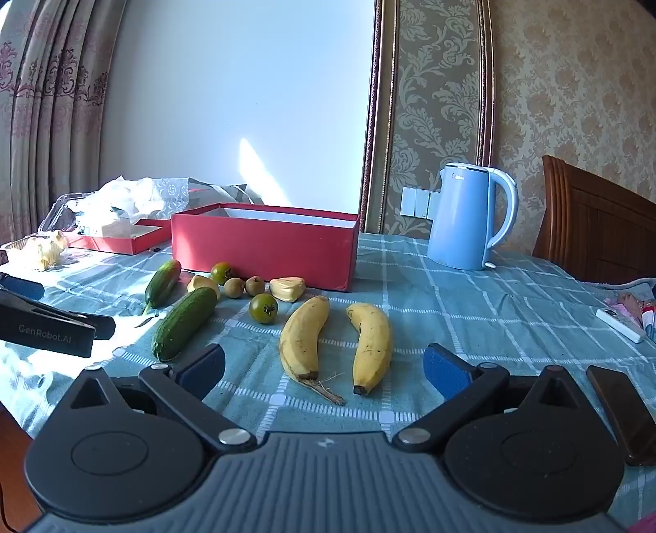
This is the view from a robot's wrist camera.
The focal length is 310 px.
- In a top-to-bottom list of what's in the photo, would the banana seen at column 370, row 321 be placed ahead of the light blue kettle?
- no
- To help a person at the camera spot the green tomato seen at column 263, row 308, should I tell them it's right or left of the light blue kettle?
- left
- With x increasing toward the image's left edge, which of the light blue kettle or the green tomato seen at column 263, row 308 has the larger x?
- the green tomato
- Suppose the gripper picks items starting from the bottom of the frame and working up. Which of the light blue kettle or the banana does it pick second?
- the light blue kettle
